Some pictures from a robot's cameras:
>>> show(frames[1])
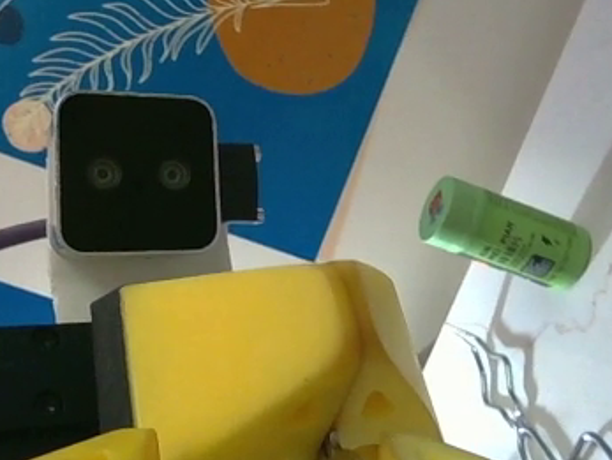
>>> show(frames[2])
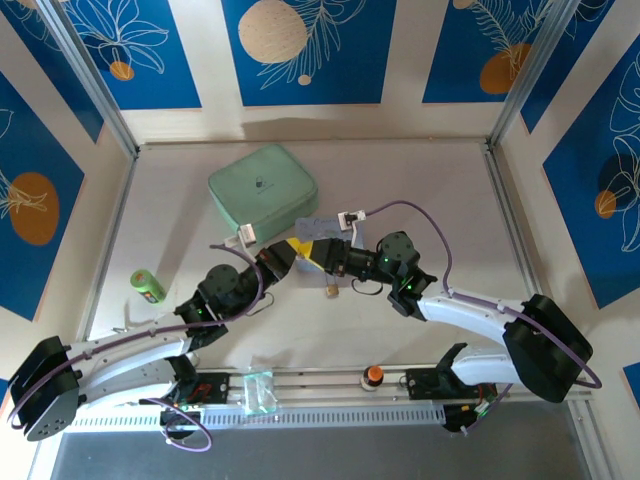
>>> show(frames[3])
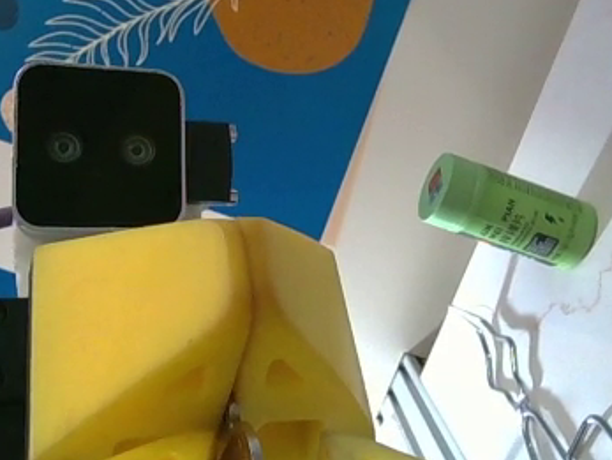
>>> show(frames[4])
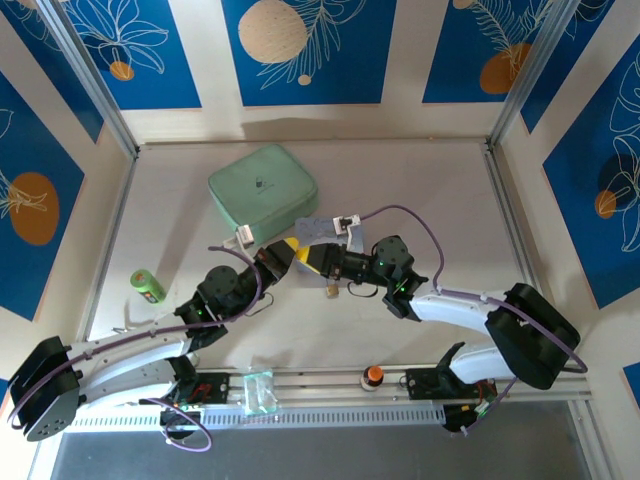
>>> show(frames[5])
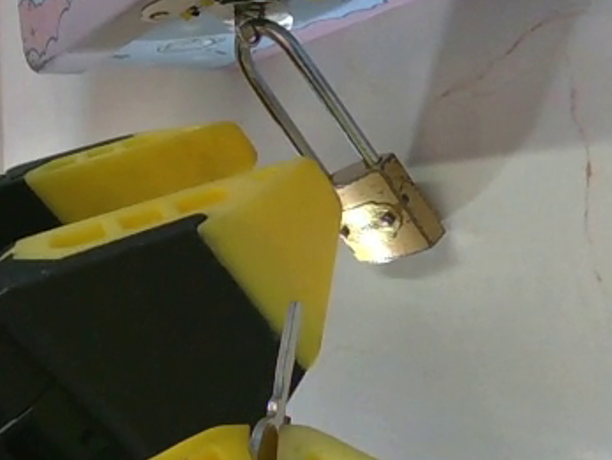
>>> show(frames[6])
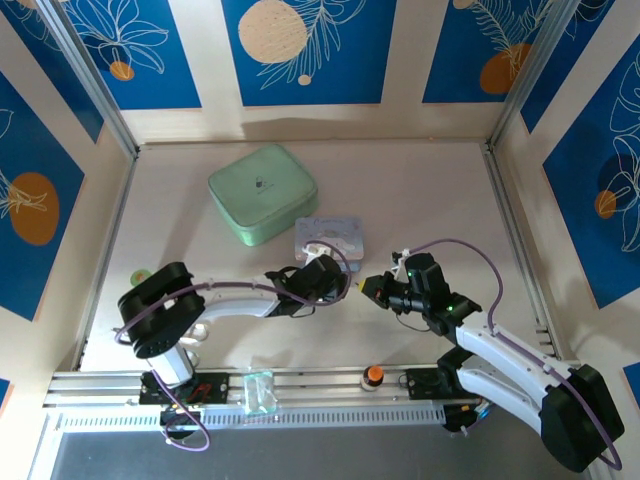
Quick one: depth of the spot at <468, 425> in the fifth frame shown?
18.8 centimeters
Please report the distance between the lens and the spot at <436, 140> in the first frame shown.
68.4 centimeters
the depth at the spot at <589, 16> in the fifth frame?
15.0 centimeters
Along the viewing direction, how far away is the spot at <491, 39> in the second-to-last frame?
17.0 centimeters
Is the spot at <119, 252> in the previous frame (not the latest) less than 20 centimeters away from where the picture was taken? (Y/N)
Y
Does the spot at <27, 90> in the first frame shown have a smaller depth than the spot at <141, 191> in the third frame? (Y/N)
N
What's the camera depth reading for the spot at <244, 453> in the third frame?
8.6 centimeters
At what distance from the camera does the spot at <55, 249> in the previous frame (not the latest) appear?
12.3 centimeters
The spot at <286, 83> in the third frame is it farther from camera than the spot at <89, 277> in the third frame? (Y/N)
Y
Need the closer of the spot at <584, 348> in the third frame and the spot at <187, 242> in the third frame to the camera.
the spot at <187, 242> in the third frame
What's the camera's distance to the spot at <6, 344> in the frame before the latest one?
11.1 centimeters
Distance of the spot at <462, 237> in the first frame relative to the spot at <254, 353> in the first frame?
40.2 centimeters
